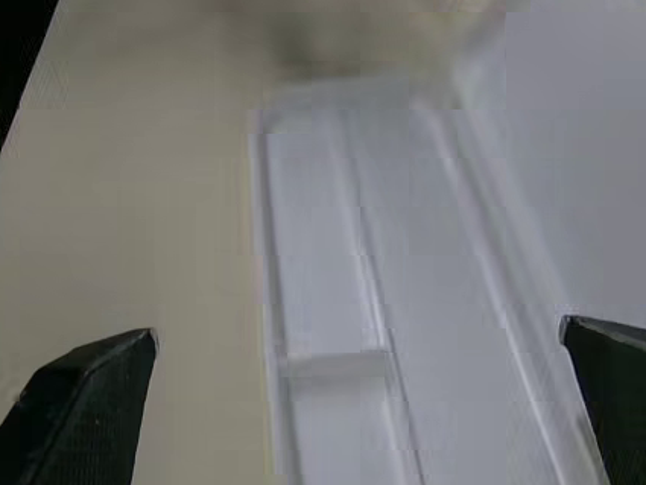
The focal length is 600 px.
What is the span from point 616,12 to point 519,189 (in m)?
0.063

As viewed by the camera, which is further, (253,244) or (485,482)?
(253,244)

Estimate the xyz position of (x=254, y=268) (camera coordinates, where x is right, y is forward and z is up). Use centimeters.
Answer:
(-2.5, 21.5, -1.0)

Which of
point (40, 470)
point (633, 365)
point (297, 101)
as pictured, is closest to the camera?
point (40, 470)

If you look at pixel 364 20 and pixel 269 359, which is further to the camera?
pixel 364 20

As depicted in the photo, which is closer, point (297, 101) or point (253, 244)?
point (253, 244)

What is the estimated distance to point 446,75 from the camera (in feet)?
0.900

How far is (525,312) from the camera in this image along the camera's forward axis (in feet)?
0.641

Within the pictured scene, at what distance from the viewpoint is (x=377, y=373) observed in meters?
0.186

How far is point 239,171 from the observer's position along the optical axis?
24.4 cm

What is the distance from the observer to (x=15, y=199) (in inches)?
9.61

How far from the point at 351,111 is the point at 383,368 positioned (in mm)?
119

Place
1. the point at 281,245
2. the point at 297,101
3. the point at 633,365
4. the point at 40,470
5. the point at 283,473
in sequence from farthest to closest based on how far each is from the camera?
the point at 297,101 > the point at 281,245 > the point at 283,473 > the point at 633,365 > the point at 40,470

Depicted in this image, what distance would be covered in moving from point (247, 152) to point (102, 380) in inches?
7.16

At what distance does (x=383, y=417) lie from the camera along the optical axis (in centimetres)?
17.8

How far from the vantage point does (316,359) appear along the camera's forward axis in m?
0.187

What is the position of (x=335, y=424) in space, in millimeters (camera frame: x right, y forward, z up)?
(4, 178, -55)

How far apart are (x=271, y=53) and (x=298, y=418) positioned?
0.601ft

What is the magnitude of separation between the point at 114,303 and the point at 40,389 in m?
0.144

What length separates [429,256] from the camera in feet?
0.695

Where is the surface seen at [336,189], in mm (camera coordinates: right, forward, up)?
(5, 232, 20)

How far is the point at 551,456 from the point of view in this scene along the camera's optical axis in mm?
170

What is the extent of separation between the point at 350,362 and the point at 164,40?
201mm
